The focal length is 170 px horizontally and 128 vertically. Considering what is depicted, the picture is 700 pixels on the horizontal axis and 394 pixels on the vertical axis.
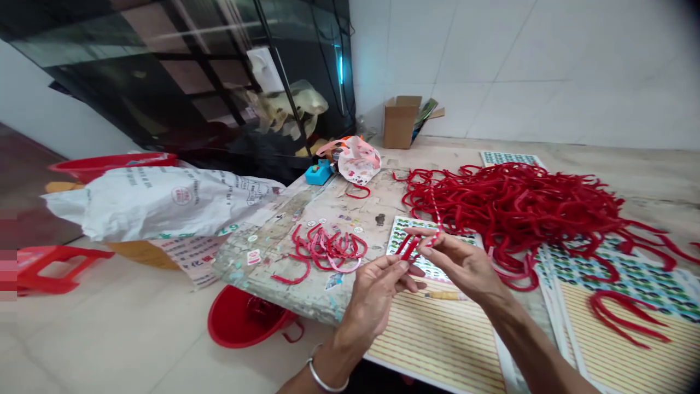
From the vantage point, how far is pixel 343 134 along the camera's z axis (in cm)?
100.8

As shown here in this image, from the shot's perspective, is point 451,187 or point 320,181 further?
point 320,181

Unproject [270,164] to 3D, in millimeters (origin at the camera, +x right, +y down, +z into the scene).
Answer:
(-497, -252, 1027)

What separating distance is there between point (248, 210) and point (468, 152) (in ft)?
3.853

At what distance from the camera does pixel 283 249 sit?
0.463 m

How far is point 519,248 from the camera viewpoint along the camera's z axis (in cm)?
40.8

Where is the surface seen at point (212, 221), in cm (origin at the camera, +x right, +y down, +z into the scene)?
(-62.1, 14.9, 75.5)

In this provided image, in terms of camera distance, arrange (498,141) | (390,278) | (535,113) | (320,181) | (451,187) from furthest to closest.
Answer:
(498,141), (535,113), (320,181), (451,187), (390,278)

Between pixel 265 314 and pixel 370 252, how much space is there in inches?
31.53

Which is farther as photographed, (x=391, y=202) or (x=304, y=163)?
(x=304, y=163)

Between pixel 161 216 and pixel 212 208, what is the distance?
0.163m

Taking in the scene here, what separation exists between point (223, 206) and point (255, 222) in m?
0.360

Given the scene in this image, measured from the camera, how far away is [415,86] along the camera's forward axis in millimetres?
880

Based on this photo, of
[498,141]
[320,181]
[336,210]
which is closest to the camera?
[336,210]

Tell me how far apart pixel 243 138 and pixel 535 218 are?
144.8 cm

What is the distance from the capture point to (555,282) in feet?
1.192

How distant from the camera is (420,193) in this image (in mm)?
566

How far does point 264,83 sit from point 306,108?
18.8cm

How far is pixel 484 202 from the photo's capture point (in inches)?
18.14

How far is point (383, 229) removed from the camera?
0.501 meters

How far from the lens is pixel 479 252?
0.700 feet

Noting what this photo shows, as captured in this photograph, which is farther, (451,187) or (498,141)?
(498,141)

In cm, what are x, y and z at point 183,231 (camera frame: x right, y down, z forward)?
(-66.7, 18.3, 67.0)
